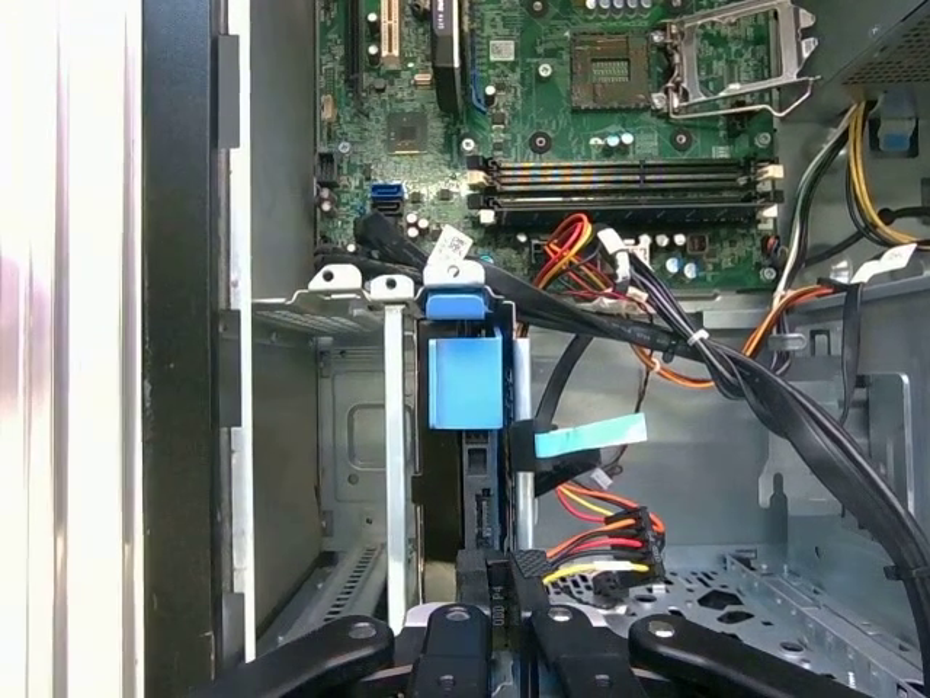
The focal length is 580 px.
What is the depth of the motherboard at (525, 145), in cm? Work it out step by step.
Physical span ~ 24.3 cm
Edges: (320, 145), (775, 145)
Apparent span = 775 - 320 = 455 px
Depth = focal length * physical span / apparent span = 580 * 24.3 / 455 = 31.0 cm
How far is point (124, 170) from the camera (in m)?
0.33
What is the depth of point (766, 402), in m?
0.23
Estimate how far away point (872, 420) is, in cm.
23.6
